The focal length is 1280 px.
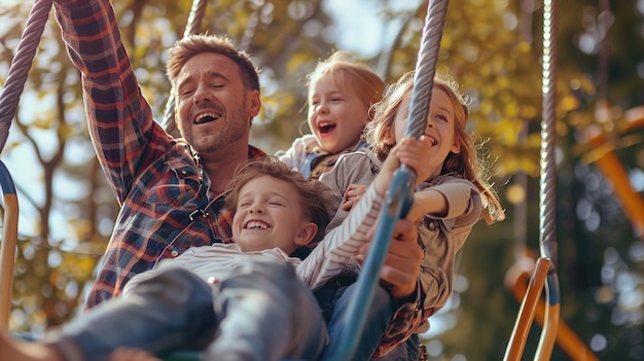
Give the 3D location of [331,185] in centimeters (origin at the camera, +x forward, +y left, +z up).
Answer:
(303, -2, -1)

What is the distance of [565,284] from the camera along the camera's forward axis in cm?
994

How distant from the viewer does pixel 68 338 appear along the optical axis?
1835 mm

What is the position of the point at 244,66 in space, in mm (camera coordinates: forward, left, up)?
(3430, 208, 306)

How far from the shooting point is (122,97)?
10.2 feet

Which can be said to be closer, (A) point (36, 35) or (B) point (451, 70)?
(A) point (36, 35)

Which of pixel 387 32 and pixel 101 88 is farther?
pixel 387 32

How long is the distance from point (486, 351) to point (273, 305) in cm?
734

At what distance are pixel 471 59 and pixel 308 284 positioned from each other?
12.8 feet

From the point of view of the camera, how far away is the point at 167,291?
2098mm

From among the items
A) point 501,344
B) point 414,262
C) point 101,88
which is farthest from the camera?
point 501,344

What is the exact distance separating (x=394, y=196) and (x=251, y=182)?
62cm

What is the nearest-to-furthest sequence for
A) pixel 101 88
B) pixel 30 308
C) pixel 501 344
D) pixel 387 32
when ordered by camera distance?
pixel 101 88 < pixel 30 308 < pixel 387 32 < pixel 501 344

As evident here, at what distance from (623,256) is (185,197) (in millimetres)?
7513

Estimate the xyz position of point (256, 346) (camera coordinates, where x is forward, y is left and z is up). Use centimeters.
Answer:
(191, 10, -25)

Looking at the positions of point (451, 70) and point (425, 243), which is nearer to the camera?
point (425, 243)

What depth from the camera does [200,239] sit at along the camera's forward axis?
2.94m

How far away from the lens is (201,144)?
3203 mm

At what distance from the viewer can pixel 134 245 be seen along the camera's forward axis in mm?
2969

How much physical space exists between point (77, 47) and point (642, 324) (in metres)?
7.40

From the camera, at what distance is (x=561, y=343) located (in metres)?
6.05

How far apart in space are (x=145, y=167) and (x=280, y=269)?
1.09 meters

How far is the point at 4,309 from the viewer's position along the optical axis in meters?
2.73
